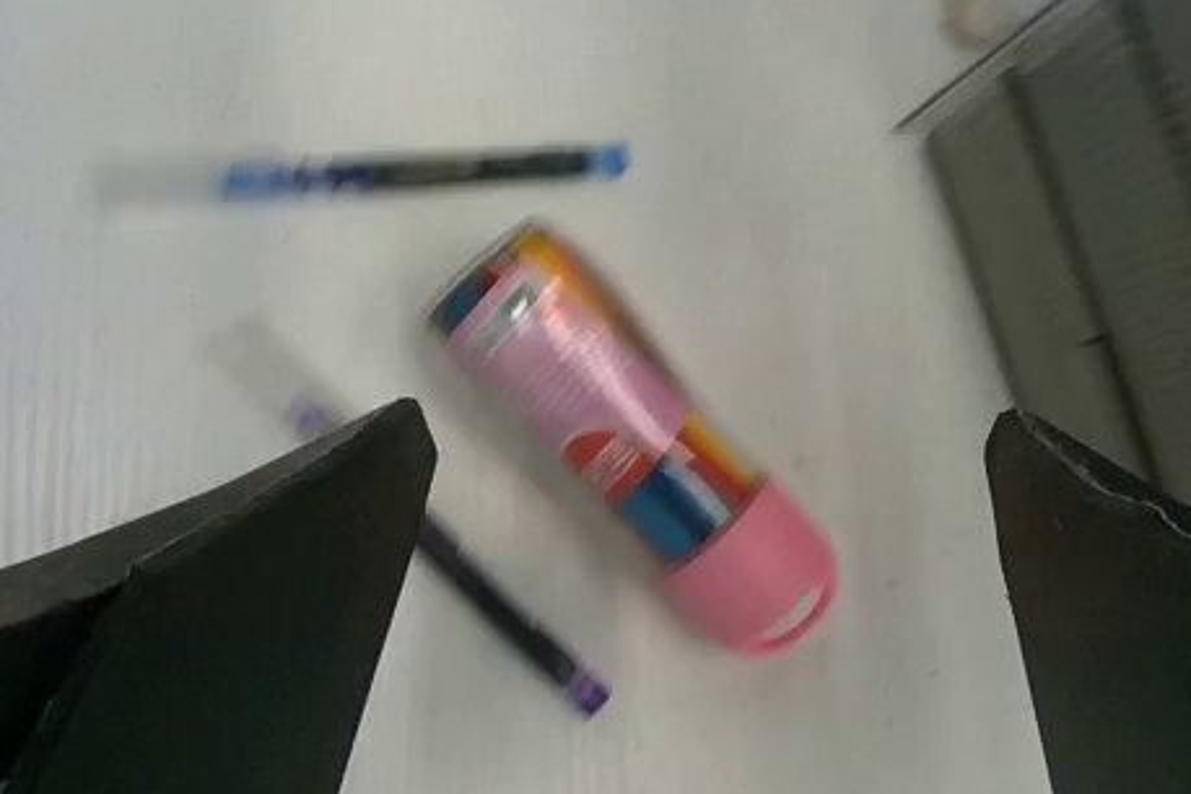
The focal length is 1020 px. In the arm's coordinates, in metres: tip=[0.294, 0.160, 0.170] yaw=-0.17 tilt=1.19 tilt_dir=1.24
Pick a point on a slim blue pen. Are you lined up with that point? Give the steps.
Slim blue pen: pixel (408, 169)
Spot straight below the gripper: (522, 513)
Gap right in the picture: about -0.040 m
Gap up in the picture: about 0.096 m
Picture right, in the arm's axes = (cos(yaw), sin(yaw)) = (cos(-0.17), sin(-0.17)) = (0.986, -0.169)
Picture up, in the arm's axes = (-sin(yaw), cos(yaw)) = (0.169, 0.986)
Move = gap right * picture right + gap up * picture up = -0.040 * (0.986, -0.169) + 0.096 * (0.169, 0.986) = (-0.023, 0.101) m
Target = tip + move = (0.294, 0.160) + (-0.023, 0.101) = (0.271, 0.261) m
Distance to move = sqrt((-0.023)^2 + 0.101^2) = 0.104 m
Lined up (within 0.02 m)? 0.104 >= 0.02, so no
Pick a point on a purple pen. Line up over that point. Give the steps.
Purple pen: pixel (439, 553)
Spot straight below the gripper: (522, 513)
Gap right in the picture: about -0.022 m
Gap up in the picture: about -0.012 m
Picture right, in the arm's axes = (cos(yaw), sin(yaw)) = (cos(-0.17), sin(-0.17)) = (0.986, -0.169)
Picture up, in the arm's axes = (-sin(yaw), cos(yaw)) = (0.169, 0.986)
Move = gap right * picture right + gap up * picture up = -0.022 * (0.986, -0.169) + (-0.012) * (0.169, 0.986) = (-0.024, -0.008) m
Target = tip + move = (0.294, 0.160) + (-0.024, -0.008) = (0.270, 0.152) m
Distance to move = sqrt((-0.024)^2 + (-0.008)^2) = 0.025 m
Lined up to begin with (within 0.02 m)? 0.025 >= 0.02, so no
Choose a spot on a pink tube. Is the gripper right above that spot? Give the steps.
Pink tube: pixel (634, 463)
Spot straight below the gripper: (522, 513)
Gap right in the picture: about 0.020 m
Gap up in the picture: about 0.011 m
Picture right, in the arm's axes = (cos(yaw), sin(yaw)) = (cos(-0.17), sin(-0.17)) = (0.986, -0.169)
Picture up, in the arm's axes = (-sin(yaw), cos(yaw)) = (0.169, 0.986)
Move = gap right * picture right + gap up * picture up = 0.020 * (0.986, -0.169) + 0.011 * (0.169, 0.986) = (0.022, 0.007) m
Target = tip + move = (0.294, 0.160) + (0.022, 0.007) = (0.316, 0.167) m
Distance to move = sqrt(0.022^2 + 0.007^2) = 0.023 m
Lined up (within 0.02 m)? 0.023 >= 0.02, so no
